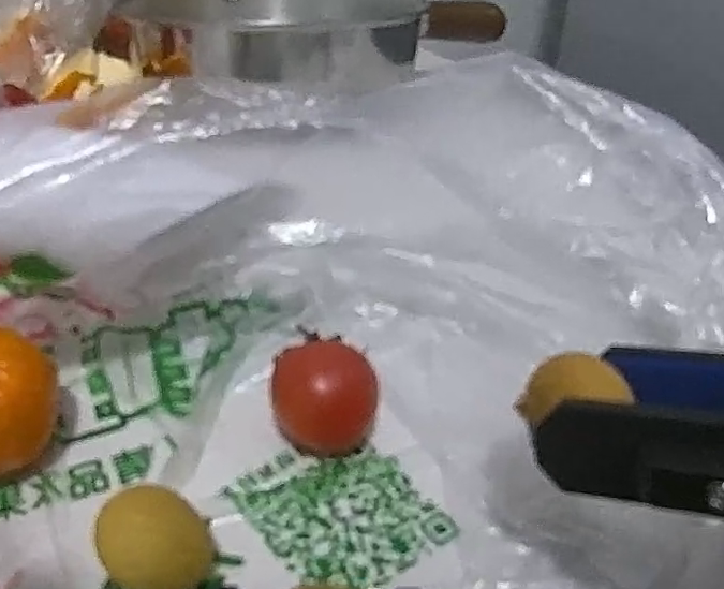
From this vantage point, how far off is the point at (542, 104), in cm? About 19 cm.
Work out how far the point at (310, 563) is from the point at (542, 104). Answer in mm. About 144 mm.
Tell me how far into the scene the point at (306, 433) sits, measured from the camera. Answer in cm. About 16 cm.
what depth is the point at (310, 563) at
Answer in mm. About 141 mm.
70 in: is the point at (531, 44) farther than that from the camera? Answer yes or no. No.
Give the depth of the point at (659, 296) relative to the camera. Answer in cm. About 18 cm.
